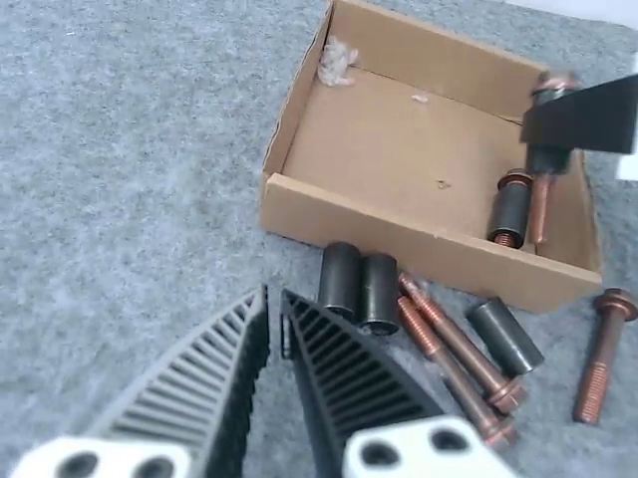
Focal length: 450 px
farther-by the surface at (259,41) vs the surface at (562,439): 11.0 cm
distance the surface at (623,136) to the surface at (550,150): 4.8 cm
shallower of the surface at (488,381) and the grey carpet seen at (121,149): the surface at (488,381)
Euclidean distance the surface at (488,381) to the grey carpet seen at (121,149): 21.0 cm
nearer to lens (the surface at (229,80) / the surface at (550,150)): the surface at (550,150)
3D distance between the surface at (562,439) and the surface at (259,41): 28.8 cm
lens-to-surface at (558,72) distance: 19.7 cm
the surface at (623,136) observed depth: 14.3 cm
